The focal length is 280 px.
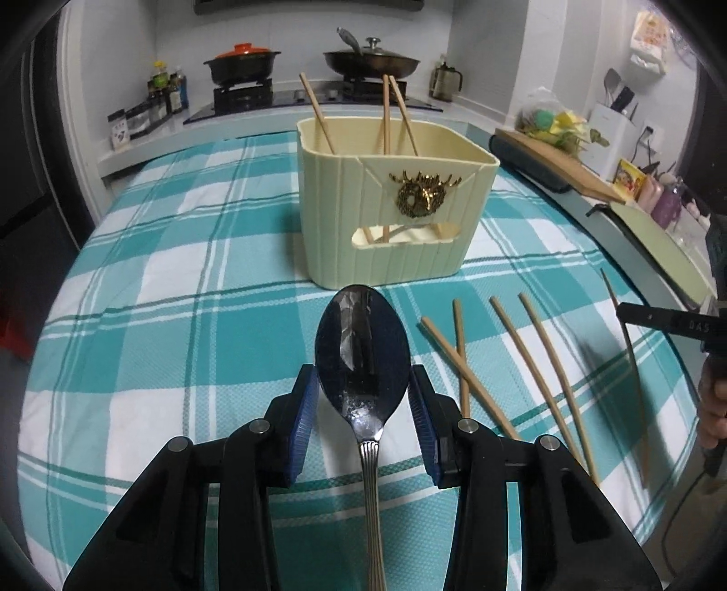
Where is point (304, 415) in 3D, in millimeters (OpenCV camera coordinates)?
(-19, 39, 88)

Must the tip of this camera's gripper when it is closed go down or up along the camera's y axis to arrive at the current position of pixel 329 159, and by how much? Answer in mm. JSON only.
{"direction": "up", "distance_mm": 122}

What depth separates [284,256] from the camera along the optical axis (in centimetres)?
27.3

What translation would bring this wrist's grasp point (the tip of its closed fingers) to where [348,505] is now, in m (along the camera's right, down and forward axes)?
(-0.007, 0.087, 0.005)

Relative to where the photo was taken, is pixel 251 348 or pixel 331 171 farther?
pixel 251 348

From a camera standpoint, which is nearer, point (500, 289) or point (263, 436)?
point (263, 436)

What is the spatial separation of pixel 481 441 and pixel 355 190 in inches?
6.33

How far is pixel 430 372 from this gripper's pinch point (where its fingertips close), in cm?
9.0

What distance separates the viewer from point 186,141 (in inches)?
19.11

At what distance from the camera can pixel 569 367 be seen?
0.680 feet

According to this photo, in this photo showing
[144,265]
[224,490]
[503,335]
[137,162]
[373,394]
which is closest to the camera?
[224,490]

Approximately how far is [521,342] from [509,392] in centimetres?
5.2

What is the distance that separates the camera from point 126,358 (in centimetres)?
17.7

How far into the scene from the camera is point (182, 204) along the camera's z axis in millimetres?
338

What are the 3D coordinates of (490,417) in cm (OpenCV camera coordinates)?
(9.6, 8.5, 17.8)

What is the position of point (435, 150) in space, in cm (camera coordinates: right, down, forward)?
(8.1, -16.2, 26.4)

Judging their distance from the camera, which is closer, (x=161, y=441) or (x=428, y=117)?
(x=161, y=441)

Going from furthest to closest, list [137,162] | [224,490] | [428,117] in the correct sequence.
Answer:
[428,117] > [137,162] > [224,490]

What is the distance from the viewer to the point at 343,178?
0.546ft

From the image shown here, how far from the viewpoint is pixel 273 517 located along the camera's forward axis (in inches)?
4.91

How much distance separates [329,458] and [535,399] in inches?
6.53

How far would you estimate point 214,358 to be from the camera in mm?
192

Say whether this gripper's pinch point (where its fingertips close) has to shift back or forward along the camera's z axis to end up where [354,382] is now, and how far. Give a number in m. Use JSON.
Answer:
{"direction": "back", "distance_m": 0.019}

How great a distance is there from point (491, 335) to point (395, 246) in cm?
11.5

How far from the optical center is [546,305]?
0.258 meters

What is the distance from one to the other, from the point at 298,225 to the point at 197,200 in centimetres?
18.3

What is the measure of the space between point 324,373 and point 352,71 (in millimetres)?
915
